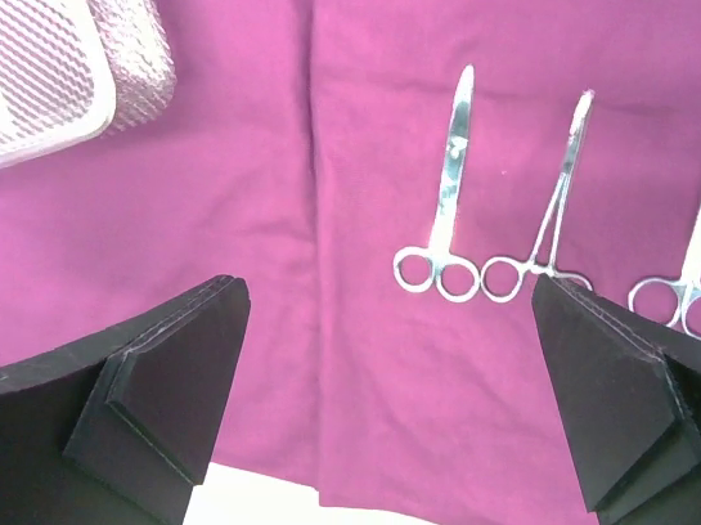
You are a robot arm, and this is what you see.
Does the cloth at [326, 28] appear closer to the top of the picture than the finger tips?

yes

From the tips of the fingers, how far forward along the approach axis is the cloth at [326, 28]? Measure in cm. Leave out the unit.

18.3

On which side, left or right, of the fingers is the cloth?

left

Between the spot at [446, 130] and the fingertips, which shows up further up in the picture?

the spot at [446, 130]

